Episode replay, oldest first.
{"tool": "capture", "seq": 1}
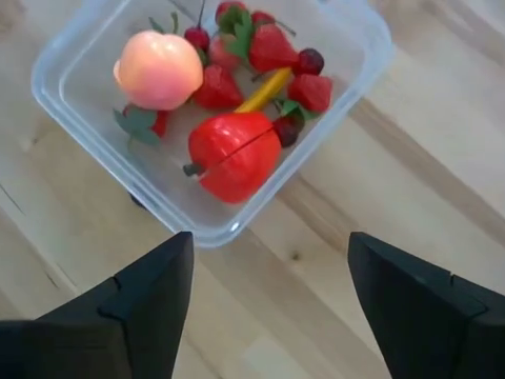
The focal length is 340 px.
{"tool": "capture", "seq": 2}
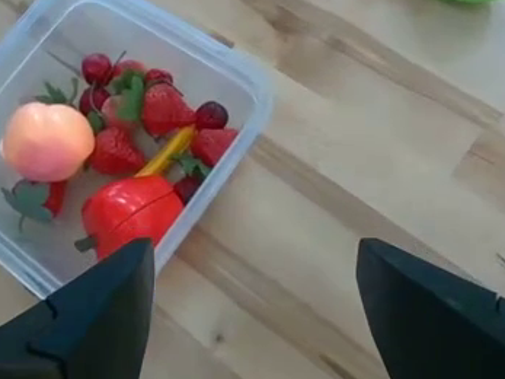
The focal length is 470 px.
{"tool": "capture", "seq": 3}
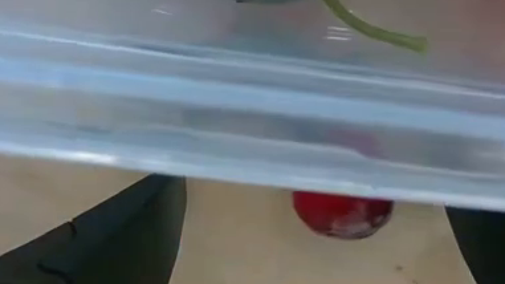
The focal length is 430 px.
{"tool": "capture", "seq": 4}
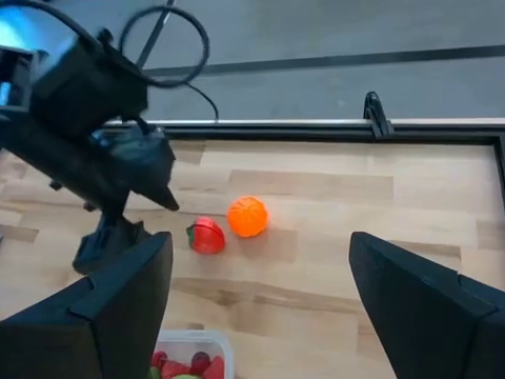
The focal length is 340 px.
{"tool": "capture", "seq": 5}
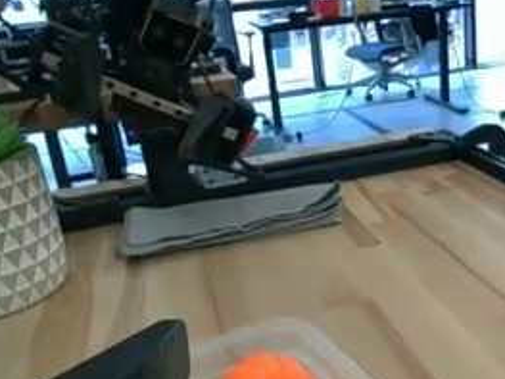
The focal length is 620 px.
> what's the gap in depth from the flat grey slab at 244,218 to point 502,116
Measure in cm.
Approximately 372.1 centimetres.
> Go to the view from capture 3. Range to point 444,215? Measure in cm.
Approximately 11.2 centimetres.
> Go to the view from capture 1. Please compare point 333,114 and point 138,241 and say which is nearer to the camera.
Point 333,114.
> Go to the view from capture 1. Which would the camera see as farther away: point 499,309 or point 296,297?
Point 296,297.
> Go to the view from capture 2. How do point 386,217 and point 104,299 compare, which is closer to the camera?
Point 104,299.
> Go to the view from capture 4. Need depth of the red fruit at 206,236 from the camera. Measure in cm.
Approximately 42.8 centimetres.
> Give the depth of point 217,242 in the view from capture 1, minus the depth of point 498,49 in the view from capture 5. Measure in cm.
-455.7 centimetres.
